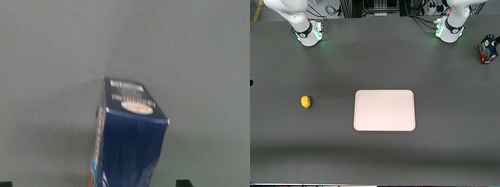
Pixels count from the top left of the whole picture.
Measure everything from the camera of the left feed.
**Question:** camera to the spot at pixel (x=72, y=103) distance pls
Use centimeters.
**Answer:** approximately 34.8 centimeters

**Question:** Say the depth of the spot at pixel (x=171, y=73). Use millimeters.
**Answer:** approximately 345 millimeters

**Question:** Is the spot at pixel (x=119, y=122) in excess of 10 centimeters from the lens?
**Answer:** yes

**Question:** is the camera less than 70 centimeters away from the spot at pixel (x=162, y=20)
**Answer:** yes

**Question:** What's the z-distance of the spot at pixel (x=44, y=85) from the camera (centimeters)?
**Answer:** approximately 33.8 centimeters

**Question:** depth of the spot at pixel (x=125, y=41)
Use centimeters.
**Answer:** approximately 32.8 centimeters

